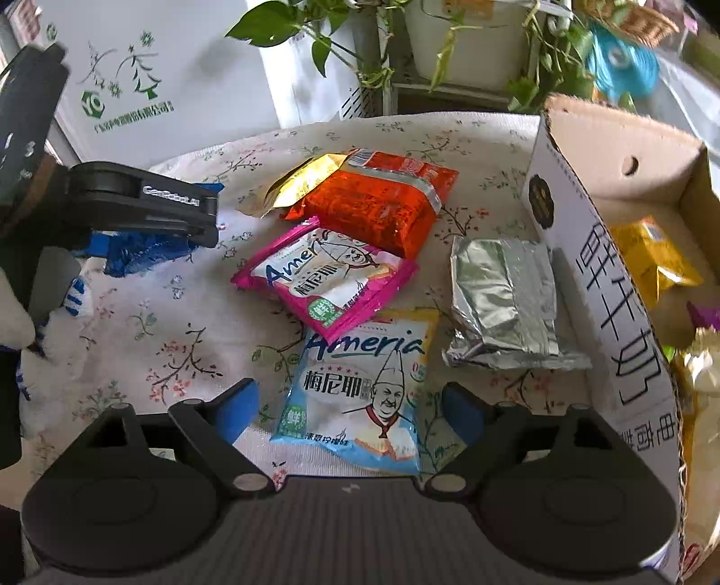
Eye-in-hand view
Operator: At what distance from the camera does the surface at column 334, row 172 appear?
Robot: approx. 221mm
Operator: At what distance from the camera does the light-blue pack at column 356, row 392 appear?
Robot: approx. 145mm
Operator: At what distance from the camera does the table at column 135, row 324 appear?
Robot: approx. 201mm
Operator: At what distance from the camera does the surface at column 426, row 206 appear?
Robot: approx. 200mm
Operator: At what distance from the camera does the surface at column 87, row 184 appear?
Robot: approx. 101mm
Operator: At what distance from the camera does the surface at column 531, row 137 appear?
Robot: approx. 287mm
